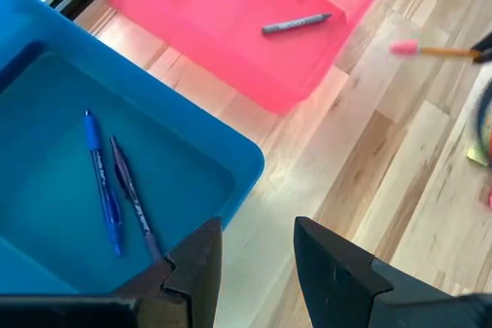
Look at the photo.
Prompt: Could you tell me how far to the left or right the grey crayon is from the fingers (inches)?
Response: right 3.2 in

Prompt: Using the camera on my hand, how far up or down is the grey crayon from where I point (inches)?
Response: up 4.1 in

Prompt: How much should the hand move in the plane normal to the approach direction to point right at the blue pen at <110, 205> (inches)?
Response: left 4.8 in / down 2.5 in

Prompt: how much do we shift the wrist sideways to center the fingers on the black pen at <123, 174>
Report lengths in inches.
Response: left 4.5 in

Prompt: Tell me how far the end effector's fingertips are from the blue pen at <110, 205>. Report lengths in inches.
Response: 8.3 in

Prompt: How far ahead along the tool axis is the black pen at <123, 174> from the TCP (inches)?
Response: 6.9 in

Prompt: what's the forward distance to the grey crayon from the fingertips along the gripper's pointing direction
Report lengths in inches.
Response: 12.1 in

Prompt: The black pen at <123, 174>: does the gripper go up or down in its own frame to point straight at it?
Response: down

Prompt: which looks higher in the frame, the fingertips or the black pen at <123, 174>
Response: the black pen at <123, 174>

